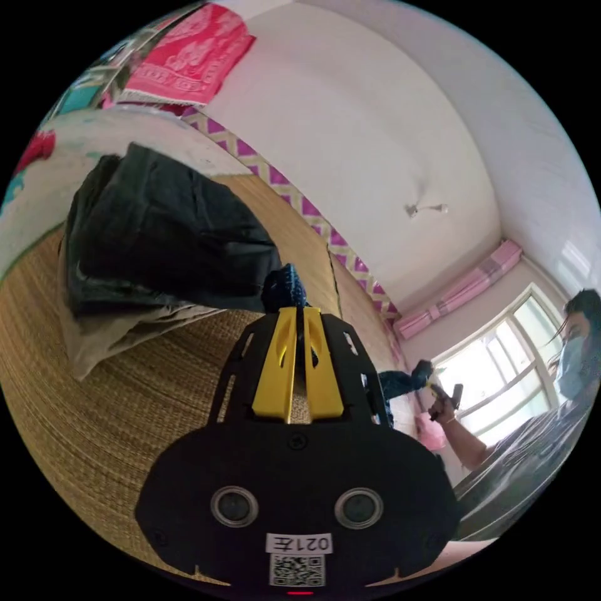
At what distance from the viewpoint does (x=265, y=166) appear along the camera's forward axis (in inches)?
52.98

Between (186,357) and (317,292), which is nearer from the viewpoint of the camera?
(186,357)

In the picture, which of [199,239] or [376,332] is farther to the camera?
[376,332]

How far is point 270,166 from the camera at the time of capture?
4.447ft

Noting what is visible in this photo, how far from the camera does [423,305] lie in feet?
7.31

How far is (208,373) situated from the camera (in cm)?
29.6

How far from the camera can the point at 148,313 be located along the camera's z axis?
0.24 meters

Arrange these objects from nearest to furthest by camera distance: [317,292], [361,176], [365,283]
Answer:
[317,292] → [361,176] → [365,283]

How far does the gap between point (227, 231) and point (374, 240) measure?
1.89 metres

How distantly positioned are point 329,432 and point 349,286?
1.65 metres

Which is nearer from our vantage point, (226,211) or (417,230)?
(226,211)

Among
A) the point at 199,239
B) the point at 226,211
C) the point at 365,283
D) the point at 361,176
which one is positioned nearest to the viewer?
the point at 199,239

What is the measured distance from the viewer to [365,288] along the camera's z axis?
7.270 ft

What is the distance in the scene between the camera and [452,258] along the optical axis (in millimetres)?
1822

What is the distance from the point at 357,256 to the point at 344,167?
0.99m

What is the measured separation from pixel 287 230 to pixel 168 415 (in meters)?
1.13

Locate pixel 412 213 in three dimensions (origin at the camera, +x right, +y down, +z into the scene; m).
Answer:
(1.206, -1.024, 1.572)

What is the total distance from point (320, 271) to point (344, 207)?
95.5 cm

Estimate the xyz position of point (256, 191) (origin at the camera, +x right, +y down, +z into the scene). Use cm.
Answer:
(-32.8, -82.0, 109.4)

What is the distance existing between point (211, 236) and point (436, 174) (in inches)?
88.14

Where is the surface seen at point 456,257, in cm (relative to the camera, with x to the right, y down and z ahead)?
(209.5, -66.2, 181.0)

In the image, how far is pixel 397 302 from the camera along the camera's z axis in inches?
92.06

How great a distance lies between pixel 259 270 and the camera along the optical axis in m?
0.36
